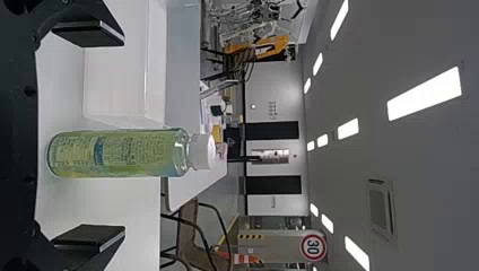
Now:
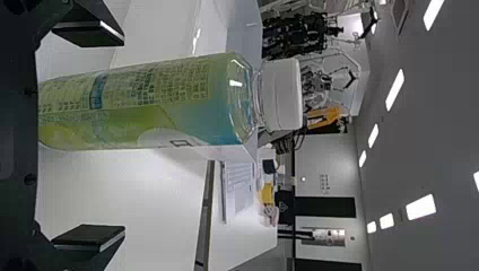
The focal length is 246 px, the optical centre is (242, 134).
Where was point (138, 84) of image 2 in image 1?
[123, 153]
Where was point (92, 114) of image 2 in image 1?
[97, 167]
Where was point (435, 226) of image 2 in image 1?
[357, 143]
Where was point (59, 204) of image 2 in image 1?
[77, 205]
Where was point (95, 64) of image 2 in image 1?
[74, 109]
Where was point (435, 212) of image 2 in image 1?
[358, 133]
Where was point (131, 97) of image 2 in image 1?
[121, 160]
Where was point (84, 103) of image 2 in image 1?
[91, 161]
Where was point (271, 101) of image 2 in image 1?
[196, 160]
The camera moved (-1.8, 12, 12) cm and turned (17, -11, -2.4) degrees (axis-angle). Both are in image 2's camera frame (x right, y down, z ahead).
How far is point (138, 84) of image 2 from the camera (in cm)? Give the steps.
In image 1: (123, 153)
Lens distortion: small
With the camera's turn undone = (123, 153) rotated by (-17, 11, 2.4) degrees = (169, 222)
Parallax in y = 222 − 84 = 138 px
Pixels from centre = 222 − 134 = 88 px
Depth = (focal length × move down − pixels from centre × move ahead) ÷ parallax = (246 × 12 − 88 × 12) ÷ 138 = (2952 − 1056) ÷ 138 = 1896 ÷ 138 = 13.7 cm
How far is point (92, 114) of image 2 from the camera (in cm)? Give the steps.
In image 1: (97, 167)
Lens distortion: small
With the camera's turn undone = (97, 167) rotated by (-17, 11, 2.4) degrees = (144, 235)
Parallax in y = 235 − 114 = 121 px
Pixels from centre = 235 − 134 = 101 px
Depth = (focal length × move down − pixels from centre × move ahead) ÷ parallax = (246 × 12 − 101 × 12) ÷ 121 = (2952 − 1212) ÷ 121 = 1740 ÷ 121 = 14.4 cm
